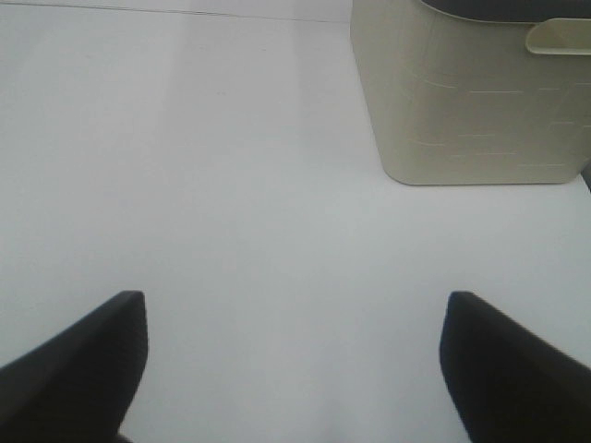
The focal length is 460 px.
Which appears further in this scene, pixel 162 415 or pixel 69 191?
pixel 69 191

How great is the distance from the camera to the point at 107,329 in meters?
0.096

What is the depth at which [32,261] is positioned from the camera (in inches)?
15.73

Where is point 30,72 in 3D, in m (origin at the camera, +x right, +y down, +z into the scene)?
(-0.321, -0.161, 0.565)

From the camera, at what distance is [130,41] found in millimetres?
623

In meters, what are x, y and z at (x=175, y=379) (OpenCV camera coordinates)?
(-0.090, 0.130, 0.348)

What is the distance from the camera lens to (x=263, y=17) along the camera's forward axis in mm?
684

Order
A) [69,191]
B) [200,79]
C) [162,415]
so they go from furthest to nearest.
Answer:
[200,79] > [69,191] > [162,415]

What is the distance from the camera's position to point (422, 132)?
42.7cm

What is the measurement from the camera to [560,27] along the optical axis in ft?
1.123

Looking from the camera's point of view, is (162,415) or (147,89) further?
(147,89)

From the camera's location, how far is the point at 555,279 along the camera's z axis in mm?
429

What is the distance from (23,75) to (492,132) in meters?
0.532

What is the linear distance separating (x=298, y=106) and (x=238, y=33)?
0.575 feet

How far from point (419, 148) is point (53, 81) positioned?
0.433 metres

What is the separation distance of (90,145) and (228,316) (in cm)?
24.9

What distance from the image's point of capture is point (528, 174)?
0.486 m
